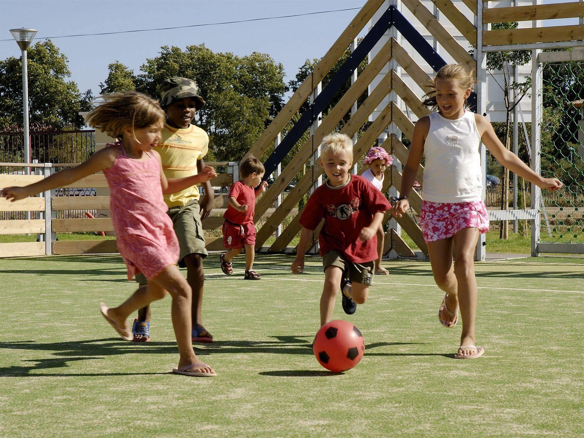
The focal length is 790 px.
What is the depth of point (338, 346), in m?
4.52
